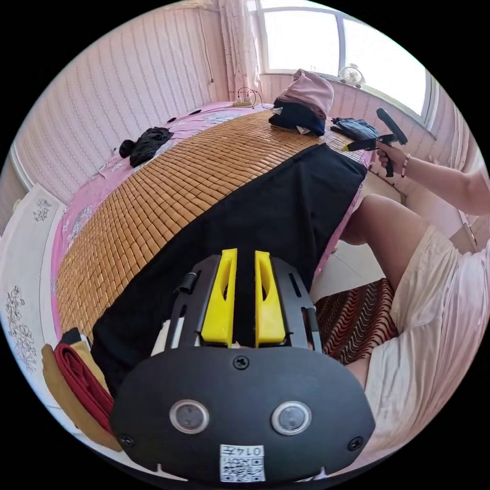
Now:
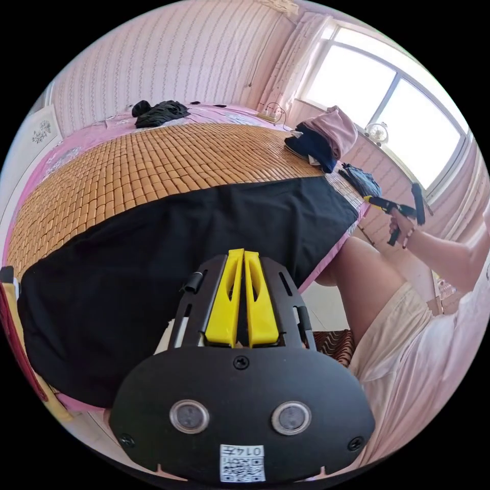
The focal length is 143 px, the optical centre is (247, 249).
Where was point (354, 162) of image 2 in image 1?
[343, 112]
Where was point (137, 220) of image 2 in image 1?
[181, 245]
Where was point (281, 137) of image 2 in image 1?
[264, 118]
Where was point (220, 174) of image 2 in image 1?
[227, 180]
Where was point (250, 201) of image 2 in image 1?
[262, 195]
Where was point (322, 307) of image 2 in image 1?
[361, 263]
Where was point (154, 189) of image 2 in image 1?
[181, 214]
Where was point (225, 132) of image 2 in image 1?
[213, 138]
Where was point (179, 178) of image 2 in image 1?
[196, 198]
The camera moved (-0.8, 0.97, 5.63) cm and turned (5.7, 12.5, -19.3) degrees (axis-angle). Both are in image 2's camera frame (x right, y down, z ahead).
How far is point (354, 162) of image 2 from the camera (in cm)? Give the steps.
Match in image 1: (343, 112)
Lens distortion: too large to triangulate
Estimated depth ≈ 114.9 cm
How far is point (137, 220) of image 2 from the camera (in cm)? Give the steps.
Match in image 1: (181, 245)
Lens distortion: too large to triangulate
Estimated depth ≈ 18.9 cm
